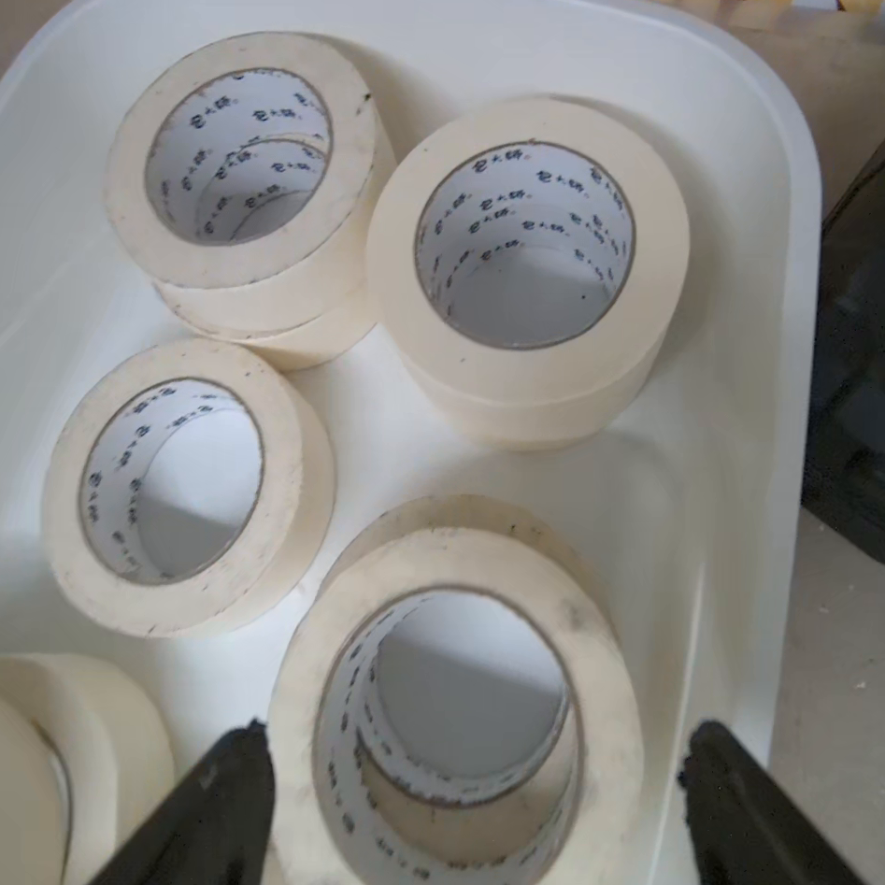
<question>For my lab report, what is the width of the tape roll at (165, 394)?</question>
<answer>12 cm</answer>
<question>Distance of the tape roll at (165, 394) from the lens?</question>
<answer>28 cm</answer>
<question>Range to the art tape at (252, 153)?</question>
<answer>31 cm</answer>
